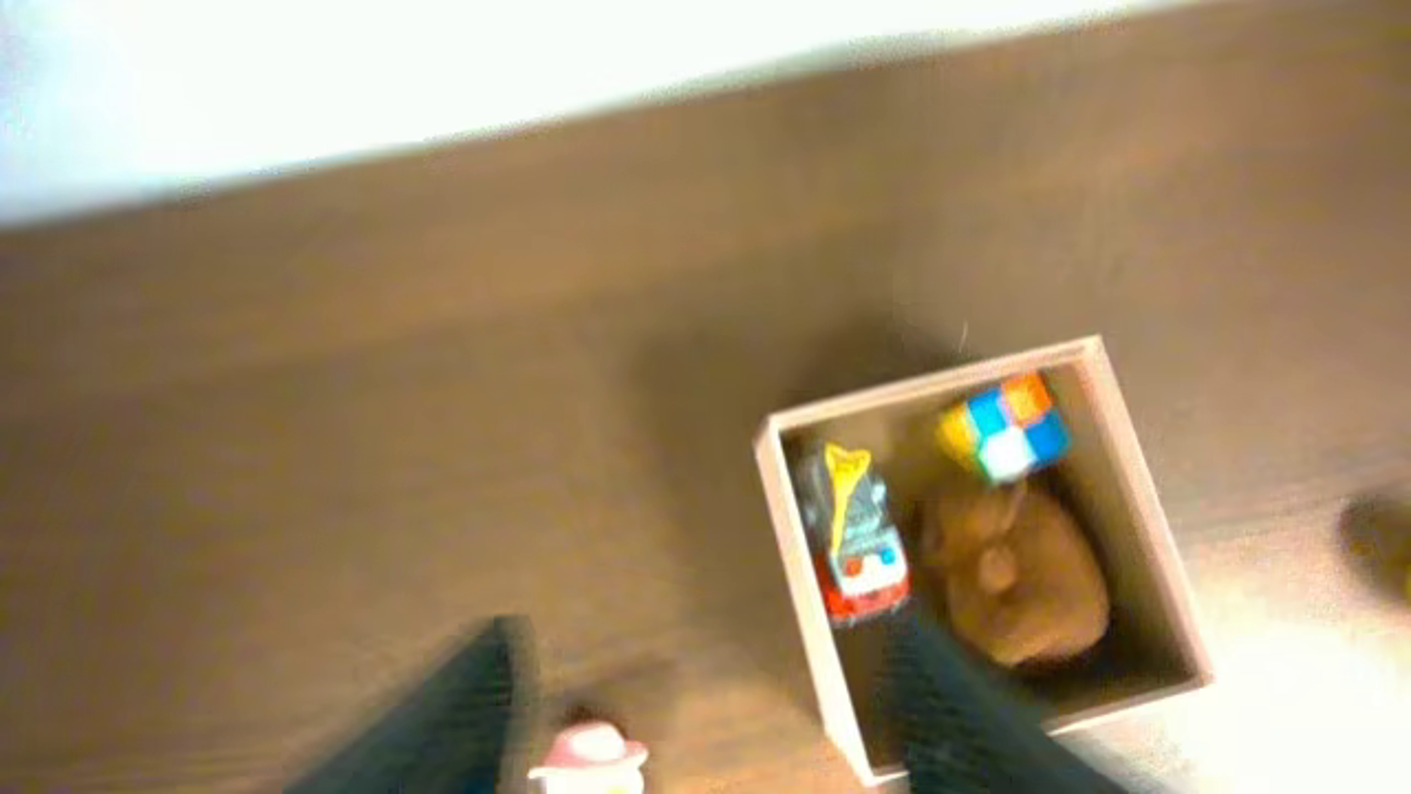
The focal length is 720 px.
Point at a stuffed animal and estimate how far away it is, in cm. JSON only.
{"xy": [1006, 552], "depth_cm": 40.1}
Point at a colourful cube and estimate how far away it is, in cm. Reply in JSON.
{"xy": [1002, 431], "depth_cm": 43.4}
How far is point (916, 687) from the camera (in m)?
0.086
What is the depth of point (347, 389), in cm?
49.9
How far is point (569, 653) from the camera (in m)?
0.460
